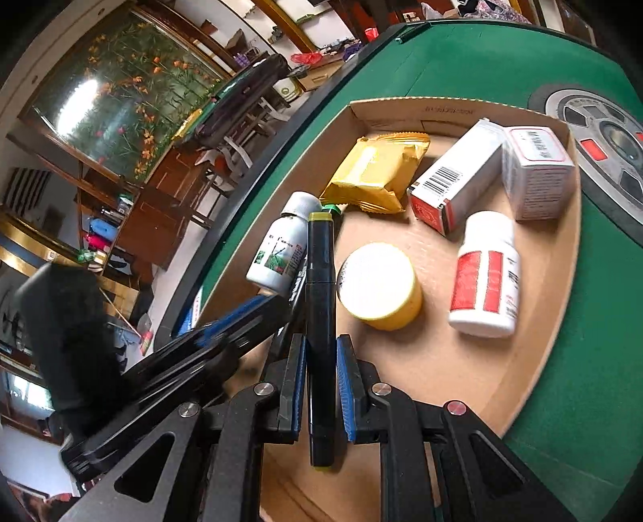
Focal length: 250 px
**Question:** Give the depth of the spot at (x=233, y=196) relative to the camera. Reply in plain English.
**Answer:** Close to 32.7 centimetres.

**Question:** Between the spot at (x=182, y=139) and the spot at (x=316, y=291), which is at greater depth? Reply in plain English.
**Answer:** The spot at (x=182, y=139) is farther.

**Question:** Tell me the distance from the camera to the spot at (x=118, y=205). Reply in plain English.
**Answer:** Around 193.2 centimetres.

